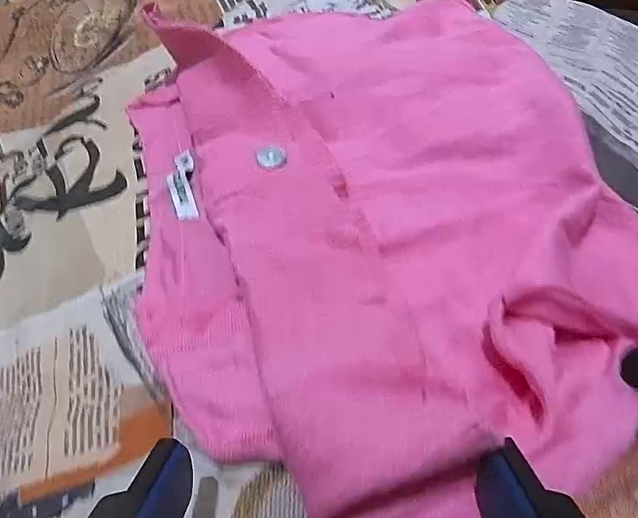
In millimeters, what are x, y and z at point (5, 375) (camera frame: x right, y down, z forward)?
(-159, 53, 204)

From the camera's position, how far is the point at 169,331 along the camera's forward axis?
0.19 metres

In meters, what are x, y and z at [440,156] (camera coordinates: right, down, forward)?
(0.062, -0.054, 0.244)

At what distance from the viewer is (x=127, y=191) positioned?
0.864 feet

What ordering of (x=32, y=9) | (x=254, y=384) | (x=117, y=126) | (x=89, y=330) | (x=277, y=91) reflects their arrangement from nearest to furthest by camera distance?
(x=254, y=384)
(x=89, y=330)
(x=277, y=91)
(x=117, y=126)
(x=32, y=9)

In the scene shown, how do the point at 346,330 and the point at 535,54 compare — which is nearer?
the point at 346,330

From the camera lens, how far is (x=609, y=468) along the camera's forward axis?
0.12 m

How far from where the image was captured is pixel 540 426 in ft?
0.43

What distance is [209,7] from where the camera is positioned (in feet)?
1.54

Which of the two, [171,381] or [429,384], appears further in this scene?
[171,381]

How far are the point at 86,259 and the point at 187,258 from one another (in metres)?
0.07

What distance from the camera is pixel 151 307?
202mm

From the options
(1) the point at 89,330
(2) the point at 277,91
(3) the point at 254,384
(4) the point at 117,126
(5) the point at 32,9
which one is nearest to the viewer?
(3) the point at 254,384

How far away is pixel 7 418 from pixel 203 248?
0.12 metres

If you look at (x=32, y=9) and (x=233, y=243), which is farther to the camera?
(x=32, y=9)

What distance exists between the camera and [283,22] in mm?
327

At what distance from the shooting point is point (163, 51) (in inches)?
15.15

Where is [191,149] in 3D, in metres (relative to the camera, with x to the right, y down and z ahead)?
(-0.072, -0.064, 0.267)

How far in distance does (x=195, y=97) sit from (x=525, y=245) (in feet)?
0.68

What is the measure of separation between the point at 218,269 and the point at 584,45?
1.048 ft

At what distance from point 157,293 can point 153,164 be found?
9.4 centimetres

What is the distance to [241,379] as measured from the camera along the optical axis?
0.17 m

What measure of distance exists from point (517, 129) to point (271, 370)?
184mm
